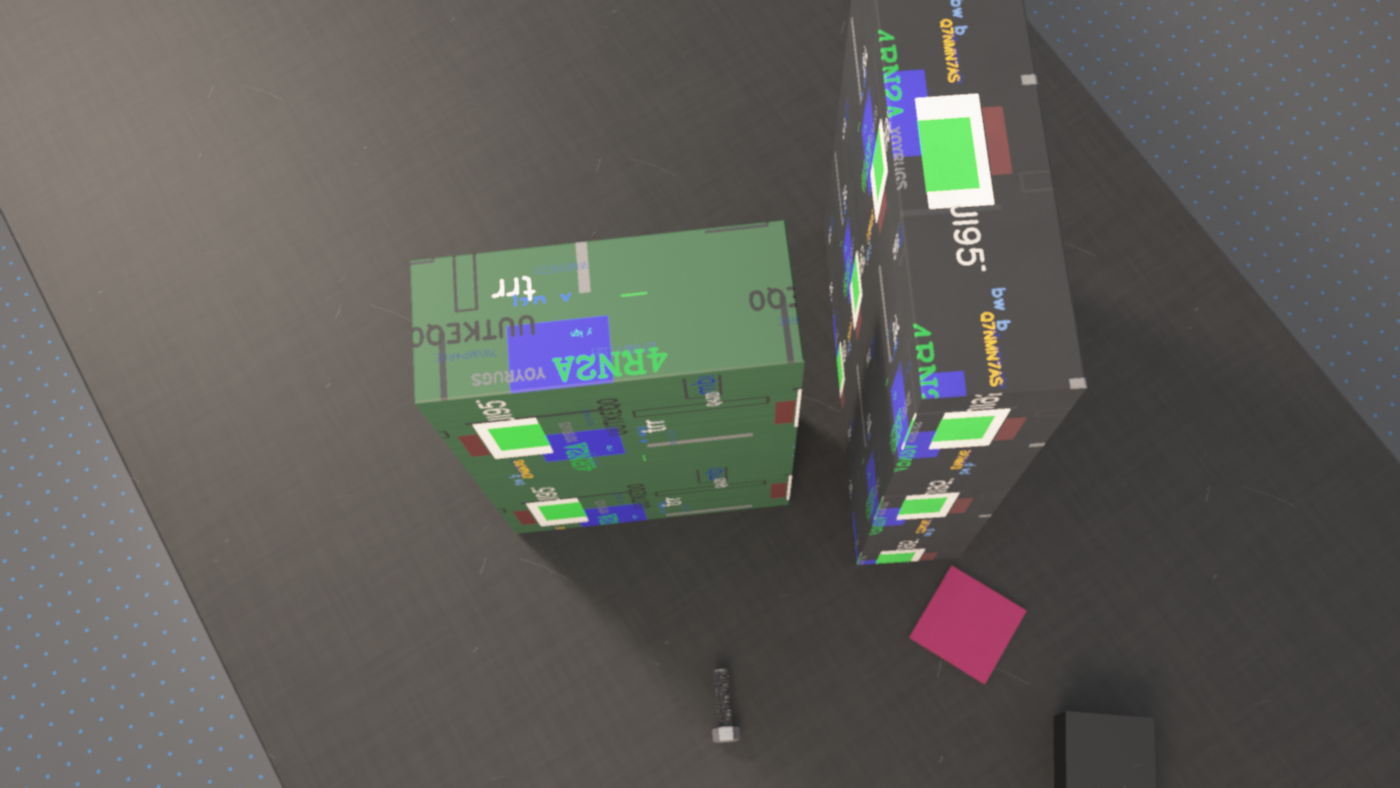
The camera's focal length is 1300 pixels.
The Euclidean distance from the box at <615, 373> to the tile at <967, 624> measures 0.298 meters.
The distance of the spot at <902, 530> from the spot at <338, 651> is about 0.319 meters.
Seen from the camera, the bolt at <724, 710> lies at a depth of 0.696 meters.
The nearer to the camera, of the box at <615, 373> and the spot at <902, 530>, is the box at <615, 373>.
